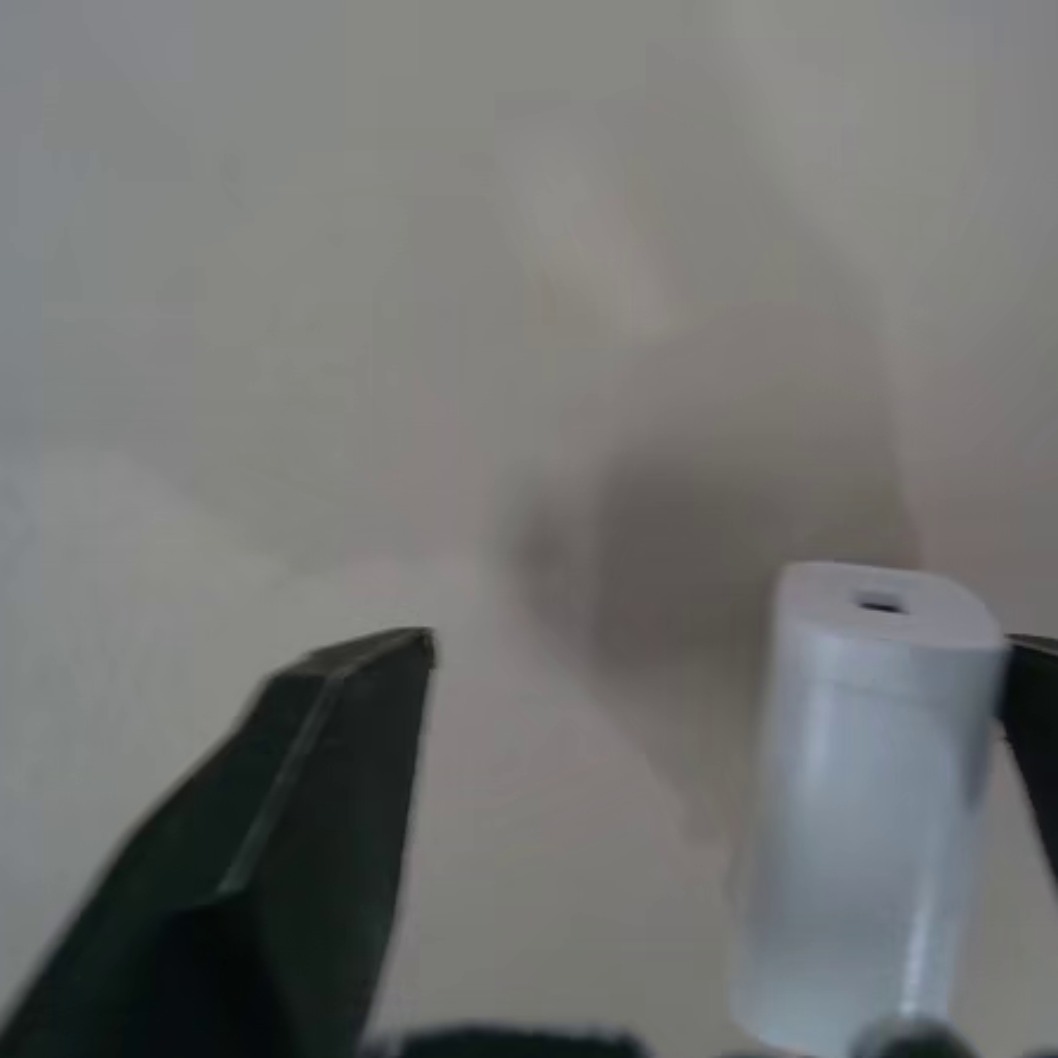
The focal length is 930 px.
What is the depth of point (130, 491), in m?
0.12
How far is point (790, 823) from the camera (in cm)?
9.3
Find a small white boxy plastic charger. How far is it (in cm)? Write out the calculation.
Position in the image: (889, 658)
Opposite edges: (757, 801), (977, 829)
Size in pixels = sqrt((977 - 757)^2 + (829 - 801)^2) = 222 px
Actual size ≈ 2.2 cm
Depth = focal length * actual size / size in pixels = 930 * 2.2 / 222 = 9.2 cm
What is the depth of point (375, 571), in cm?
12.3
